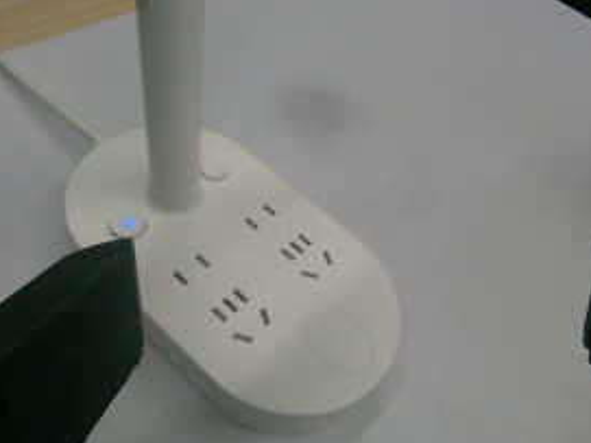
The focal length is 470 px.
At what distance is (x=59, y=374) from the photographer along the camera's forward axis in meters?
0.067

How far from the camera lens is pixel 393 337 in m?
0.208

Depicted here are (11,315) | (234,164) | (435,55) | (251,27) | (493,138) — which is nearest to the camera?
(11,315)

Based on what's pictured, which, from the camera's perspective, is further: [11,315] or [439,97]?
[439,97]

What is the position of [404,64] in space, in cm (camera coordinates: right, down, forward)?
(9.2, -13.2, 39.4)

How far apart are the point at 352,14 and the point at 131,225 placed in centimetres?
30.9

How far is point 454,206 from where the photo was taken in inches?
12.05

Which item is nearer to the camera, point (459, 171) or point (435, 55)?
point (459, 171)

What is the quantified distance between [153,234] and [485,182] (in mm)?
228

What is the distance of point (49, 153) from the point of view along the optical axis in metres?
0.271

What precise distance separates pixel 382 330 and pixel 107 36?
0.284 metres

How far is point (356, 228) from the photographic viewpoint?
280 millimetres

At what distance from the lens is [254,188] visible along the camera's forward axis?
0.803 ft

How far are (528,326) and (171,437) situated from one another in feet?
0.646

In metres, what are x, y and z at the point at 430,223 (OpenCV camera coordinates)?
(0.085, 0.001, 0.293)

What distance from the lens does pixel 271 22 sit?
39.2cm

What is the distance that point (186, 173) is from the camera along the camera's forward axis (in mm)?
210

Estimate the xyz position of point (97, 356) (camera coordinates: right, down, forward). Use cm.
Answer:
(-3.1, 2.1, 7.5)

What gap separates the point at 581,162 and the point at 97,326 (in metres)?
0.390

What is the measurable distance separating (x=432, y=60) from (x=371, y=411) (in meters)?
0.309

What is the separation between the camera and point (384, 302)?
0.717 feet

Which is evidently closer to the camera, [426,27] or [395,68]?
[395,68]

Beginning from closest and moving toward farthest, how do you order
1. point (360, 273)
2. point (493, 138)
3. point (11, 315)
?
point (11, 315) → point (360, 273) → point (493, 138)
